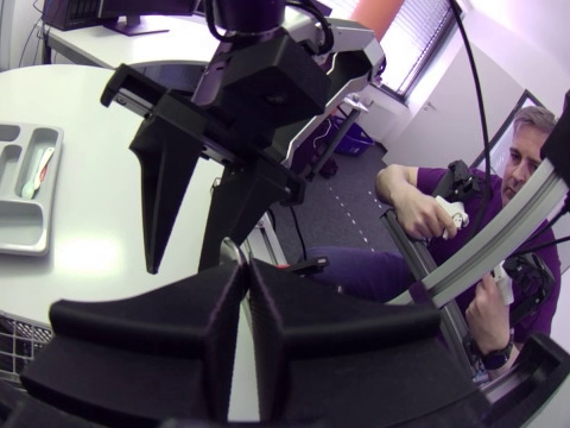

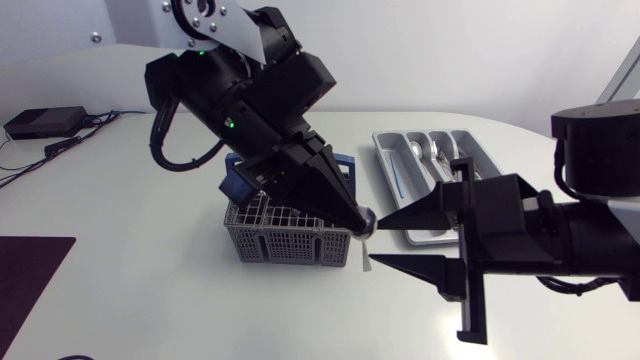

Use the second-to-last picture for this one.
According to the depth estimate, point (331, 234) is 1872 mm from the camera.
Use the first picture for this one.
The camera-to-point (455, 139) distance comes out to 2901 mm.
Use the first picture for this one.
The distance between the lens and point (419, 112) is 3246 mm.
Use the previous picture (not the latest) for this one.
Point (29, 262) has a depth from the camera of 244 mm.
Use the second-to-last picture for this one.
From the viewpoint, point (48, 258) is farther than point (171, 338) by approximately 232 mm.
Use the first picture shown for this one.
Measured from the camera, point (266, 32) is 162 mm away.
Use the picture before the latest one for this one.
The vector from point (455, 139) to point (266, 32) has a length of 3633 mm.
